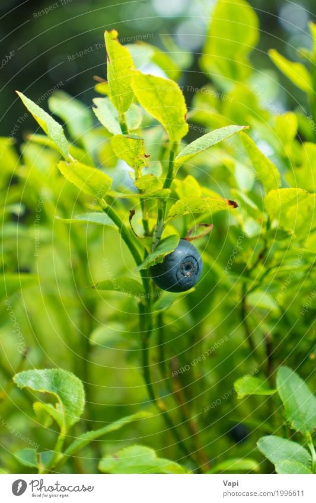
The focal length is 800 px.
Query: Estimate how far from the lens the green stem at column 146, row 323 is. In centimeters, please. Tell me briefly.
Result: Maybe 12.8 centimeters.
